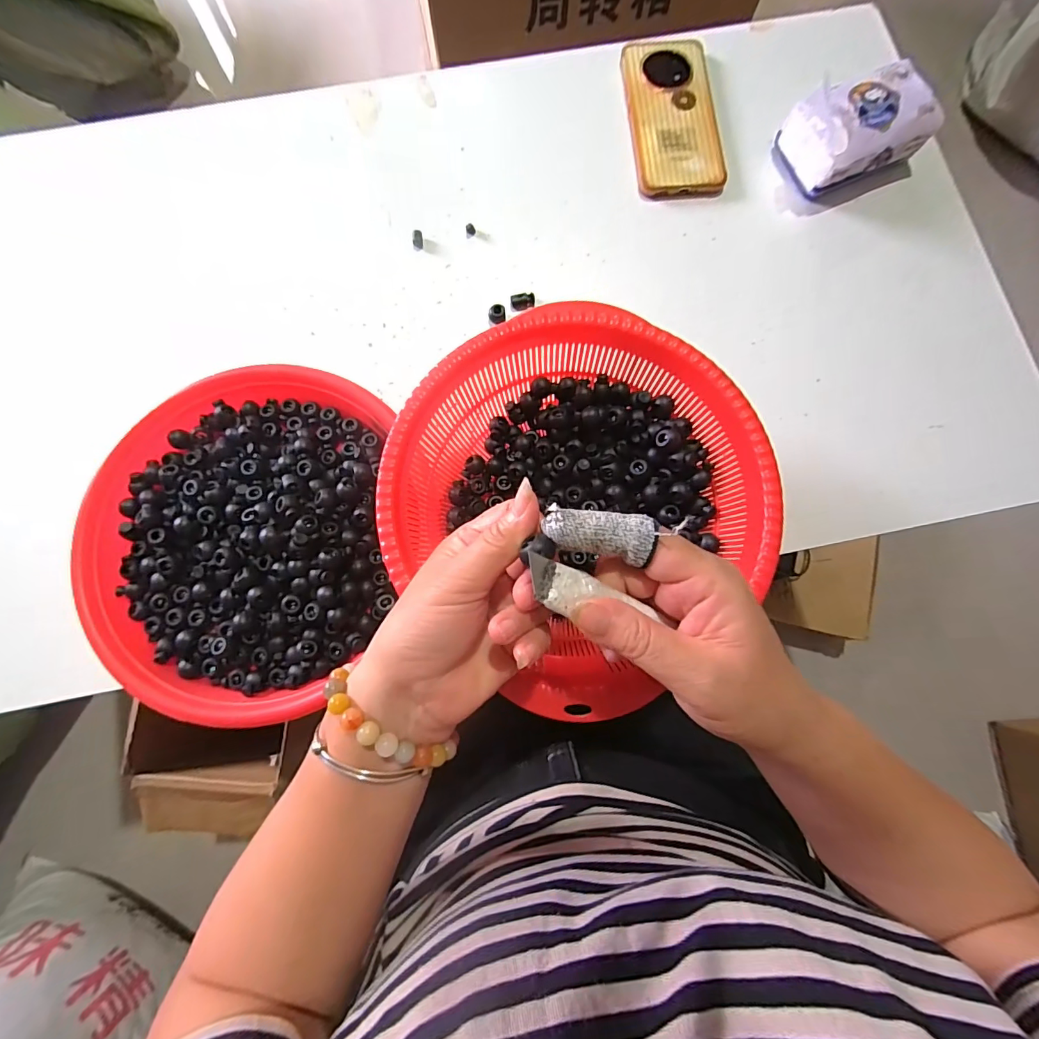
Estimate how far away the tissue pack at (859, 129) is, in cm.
39.8
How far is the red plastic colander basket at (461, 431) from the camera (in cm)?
31.6
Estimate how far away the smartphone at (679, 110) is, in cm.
42.4
